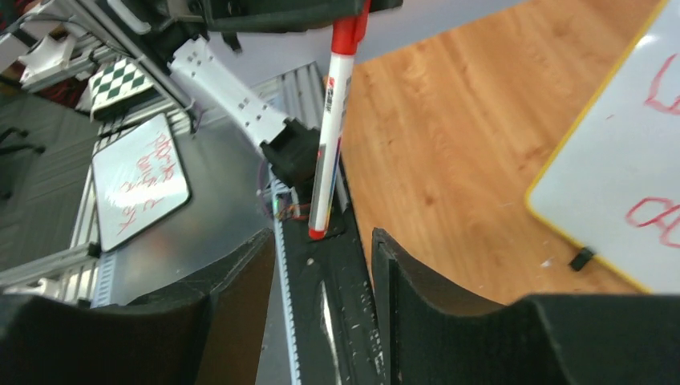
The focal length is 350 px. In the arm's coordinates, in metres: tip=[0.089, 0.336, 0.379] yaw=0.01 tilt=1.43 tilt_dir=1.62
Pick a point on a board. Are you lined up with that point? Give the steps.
Board: at (603, 194)
Where the gripper would land, going straight down: (403, 347)
Gap right in the picture ≈ 0.242 m
Gap up in the picture ≈ 0.133 m
Picture right, in the arm's axes = (cos(yaw), sin(yaw)) = (cos(0.01), sin(0.01)) = (1.000, 0.010)
Picture up, in the arm's axes = (-sin(yaw), cos(yaw)) = (-0.010, 1.000)
Move = gap right × picture right + gap up × picture up = 0.242 × (1.000, 0.010) + 0.133 × (-0.010, 1.000) = (0.241, 0.135) m
New position = tip + move = (0.089, 0.336) + (0.241, 0.135) = (0.330, 0.471) m
Length of the move = √(0.241² + 0.135²) = 0.276 m
Lined up (within 0.02 m)? 0.276 ≥ 0.02, so no
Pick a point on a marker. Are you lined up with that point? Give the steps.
Marker: at (350, 26)
Where the gripper would land, going straight down: (403, 347)
Gap right in the picture ≈ 0.026 m (measured in the arm's xy plane; from this camera angle, the point appears left of the landing spot)
Gap up in the picture ≈ 0.063 m
Picture right, in the arm's axes = (cos(yaw), sin(yaw)) = (cos(0.01), sin(0.01)) = (1.000, 0.010)
Picture up, in the arm's axes = (-sin(yaw), cos(yaw)) = (-0.010, 1.000)
Move = gap right × picture right + gap up × picture up = 0.026 × (1.000, 0.010) + 0.063 × (-0.010, 1.000) = (0.025, 0.063) m
New position = tip + move = (0.089, 0.336) + (0.025, 0.063) = (0.114, 0.399) m
Length of the move = √(0.025² + 0.063²) = 0.068 m
Lined up (within 0.02 m)? 0.068 ≥ 0.02, so no
